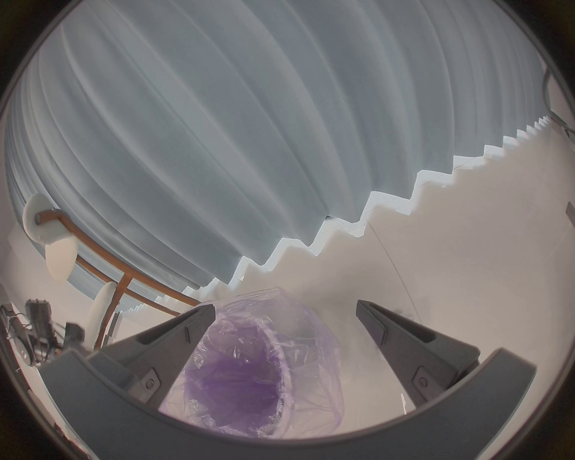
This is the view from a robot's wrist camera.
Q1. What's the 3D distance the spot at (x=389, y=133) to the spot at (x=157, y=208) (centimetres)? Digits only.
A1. 70.8

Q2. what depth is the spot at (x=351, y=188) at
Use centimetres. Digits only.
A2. 39.6

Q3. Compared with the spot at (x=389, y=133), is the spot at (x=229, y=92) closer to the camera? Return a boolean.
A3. true

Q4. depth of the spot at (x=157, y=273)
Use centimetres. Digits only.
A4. 63.1

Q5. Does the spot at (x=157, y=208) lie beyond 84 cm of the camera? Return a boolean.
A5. false

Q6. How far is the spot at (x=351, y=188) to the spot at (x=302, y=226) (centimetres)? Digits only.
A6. 17.8

